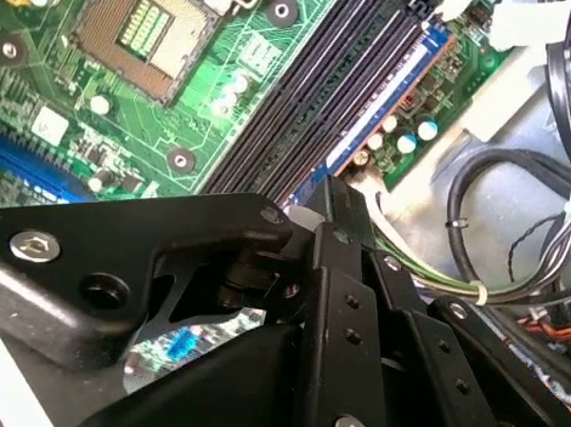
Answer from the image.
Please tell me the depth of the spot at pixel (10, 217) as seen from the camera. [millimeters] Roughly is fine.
74
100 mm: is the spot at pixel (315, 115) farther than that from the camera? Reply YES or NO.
YES
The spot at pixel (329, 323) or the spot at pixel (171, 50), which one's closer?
spot at pixel (329, 323)
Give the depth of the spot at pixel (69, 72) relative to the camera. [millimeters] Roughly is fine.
195
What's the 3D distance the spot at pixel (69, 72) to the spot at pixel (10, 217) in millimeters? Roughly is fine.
141
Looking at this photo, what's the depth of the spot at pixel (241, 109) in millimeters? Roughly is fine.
199
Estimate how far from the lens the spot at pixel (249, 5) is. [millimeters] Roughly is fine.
176
